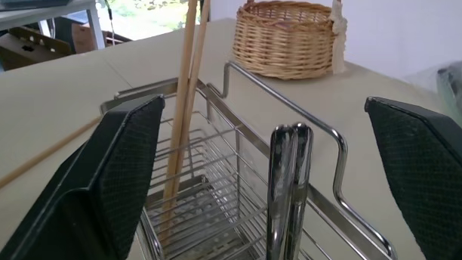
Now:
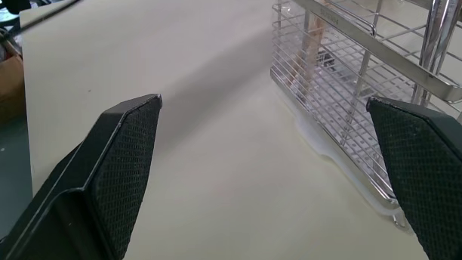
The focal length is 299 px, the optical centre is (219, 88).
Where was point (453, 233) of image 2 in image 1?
on the gripper
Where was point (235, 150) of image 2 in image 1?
out of view
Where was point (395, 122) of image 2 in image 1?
on the gripper
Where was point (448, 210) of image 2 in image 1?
on the gripper
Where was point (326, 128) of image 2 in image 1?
out of view
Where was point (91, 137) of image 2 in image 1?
on the gripper
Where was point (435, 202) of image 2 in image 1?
on the gripper
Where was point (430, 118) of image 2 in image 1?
on the gripper
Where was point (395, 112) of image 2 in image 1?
on the gripper
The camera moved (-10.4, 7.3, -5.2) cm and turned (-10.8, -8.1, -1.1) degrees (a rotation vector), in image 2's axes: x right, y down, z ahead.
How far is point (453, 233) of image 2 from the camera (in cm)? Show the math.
Same point in image 1: it moves with the camera, so can't triangulate
Depth ≈ 6.4 cm
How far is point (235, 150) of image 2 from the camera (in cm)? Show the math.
Same point in image 1: out of view, so can't triangulate
Depth ≈ 30.1 cm
